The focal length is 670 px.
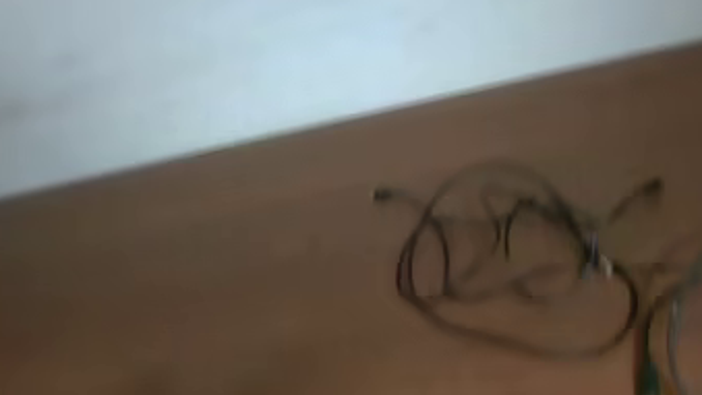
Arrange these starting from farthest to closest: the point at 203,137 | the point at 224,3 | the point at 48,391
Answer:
the point at 203,137 → the point at 224,3 → the point at 48,391

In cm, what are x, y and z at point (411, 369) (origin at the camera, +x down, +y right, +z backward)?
(14.1, 5.0, -55.0)

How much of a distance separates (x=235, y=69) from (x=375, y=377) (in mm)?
471

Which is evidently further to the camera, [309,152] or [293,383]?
[309,152]

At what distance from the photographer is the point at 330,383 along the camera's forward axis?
0.567m

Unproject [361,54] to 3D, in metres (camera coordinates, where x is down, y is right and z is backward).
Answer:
(-0.176, 0.014, -0.834)

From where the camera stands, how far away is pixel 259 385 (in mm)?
592

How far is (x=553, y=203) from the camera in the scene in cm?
64.4

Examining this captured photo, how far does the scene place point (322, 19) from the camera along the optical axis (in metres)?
0.810

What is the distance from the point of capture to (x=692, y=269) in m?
0.529

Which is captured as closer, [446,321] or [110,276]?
[446,321]

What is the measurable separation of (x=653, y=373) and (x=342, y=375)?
24.8 cm

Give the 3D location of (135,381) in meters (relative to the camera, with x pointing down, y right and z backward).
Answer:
(0.175, -0.203, -0.650)

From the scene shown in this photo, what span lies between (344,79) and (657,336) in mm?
504

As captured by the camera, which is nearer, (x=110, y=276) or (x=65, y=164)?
(x=110, y=276)

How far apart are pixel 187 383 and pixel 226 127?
401 mm

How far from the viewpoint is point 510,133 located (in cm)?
75.6

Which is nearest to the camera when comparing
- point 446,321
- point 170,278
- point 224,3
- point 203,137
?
point 446,321

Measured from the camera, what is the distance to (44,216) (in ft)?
3.198

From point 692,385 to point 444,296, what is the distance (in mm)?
217

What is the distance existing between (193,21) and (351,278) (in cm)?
39.0

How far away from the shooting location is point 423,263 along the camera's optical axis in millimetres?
641

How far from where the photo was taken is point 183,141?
3.109 ft
